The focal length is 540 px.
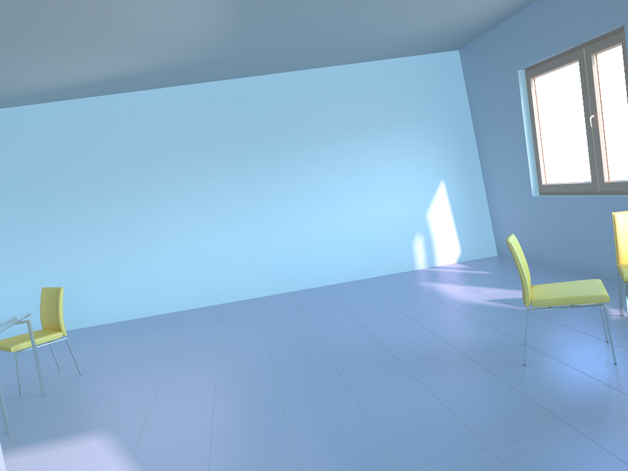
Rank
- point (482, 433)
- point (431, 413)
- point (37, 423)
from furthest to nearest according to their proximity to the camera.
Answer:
point (37, 423)
point (431, 413)
point (482, 433)

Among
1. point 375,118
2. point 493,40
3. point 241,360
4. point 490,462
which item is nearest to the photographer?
point 490,462

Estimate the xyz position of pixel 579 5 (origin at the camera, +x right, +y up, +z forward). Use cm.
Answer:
(213, 184, 436)

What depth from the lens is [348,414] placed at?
2784mm

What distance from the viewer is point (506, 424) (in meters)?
2.43

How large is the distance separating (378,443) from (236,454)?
2.18 feet

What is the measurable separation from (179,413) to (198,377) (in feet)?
1.92

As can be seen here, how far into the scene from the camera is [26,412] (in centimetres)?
358

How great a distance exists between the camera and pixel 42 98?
5.68m

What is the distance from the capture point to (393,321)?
4.36 m

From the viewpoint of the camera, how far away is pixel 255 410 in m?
3.02

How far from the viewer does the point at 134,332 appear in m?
5.46

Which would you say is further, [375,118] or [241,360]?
[375,118]

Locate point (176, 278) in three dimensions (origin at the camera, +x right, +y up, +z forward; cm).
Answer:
(-155, -49, 613)

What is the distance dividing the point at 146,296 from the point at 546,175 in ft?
14.5

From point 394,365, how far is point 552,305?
997 millimetres

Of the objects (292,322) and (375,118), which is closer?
(292,322)

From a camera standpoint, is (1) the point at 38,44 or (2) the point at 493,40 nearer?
(1) the point at 38,44

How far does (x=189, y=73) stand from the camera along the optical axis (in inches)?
221

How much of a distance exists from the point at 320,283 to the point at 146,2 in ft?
12.0

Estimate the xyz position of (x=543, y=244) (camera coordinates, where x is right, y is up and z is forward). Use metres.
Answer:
(2.31, -0.09, 5.47)

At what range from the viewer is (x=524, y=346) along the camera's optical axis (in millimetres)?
3343

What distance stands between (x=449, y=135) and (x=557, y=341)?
3664 mm
